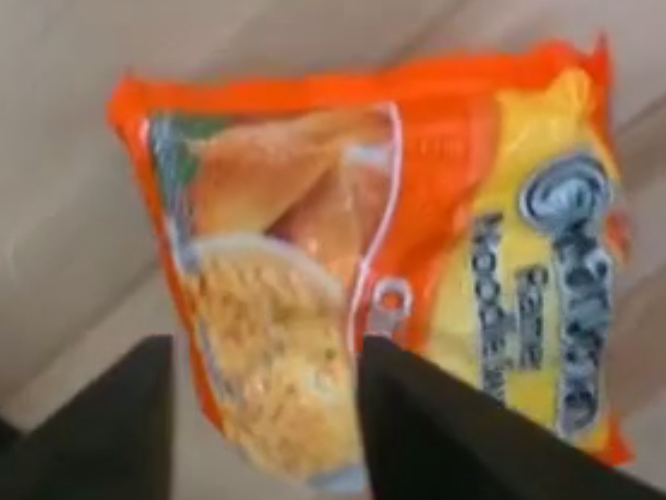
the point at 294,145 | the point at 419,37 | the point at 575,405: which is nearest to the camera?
the point at 294,145

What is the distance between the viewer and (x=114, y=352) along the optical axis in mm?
223

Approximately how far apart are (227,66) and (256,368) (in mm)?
76

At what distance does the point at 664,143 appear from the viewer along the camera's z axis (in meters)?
0.219

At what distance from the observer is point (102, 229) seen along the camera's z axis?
204mm

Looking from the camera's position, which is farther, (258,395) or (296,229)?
(258,395)

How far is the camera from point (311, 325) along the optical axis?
0.627ft

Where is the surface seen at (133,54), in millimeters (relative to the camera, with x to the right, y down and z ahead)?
(-48, -48, 183)

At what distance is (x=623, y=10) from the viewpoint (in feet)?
0.654

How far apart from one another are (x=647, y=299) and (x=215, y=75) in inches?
5.57

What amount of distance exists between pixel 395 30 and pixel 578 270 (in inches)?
2.80

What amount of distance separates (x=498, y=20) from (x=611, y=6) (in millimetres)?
27

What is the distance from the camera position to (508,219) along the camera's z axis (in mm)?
184

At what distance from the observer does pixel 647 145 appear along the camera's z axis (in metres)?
0.218

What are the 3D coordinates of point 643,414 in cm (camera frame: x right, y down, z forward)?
(9.5, 5.1, 26.5)

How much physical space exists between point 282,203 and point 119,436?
107 mm

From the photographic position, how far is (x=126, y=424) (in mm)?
75

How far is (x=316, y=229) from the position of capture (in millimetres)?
178

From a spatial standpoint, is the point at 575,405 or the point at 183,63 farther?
the point at 575,405

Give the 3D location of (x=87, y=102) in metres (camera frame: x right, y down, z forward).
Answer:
(-0.061, -0.037, 0.187)

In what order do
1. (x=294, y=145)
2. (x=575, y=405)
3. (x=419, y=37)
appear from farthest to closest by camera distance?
(x=575, y=405) > (x=419, y=37) > (x=294, y=145)
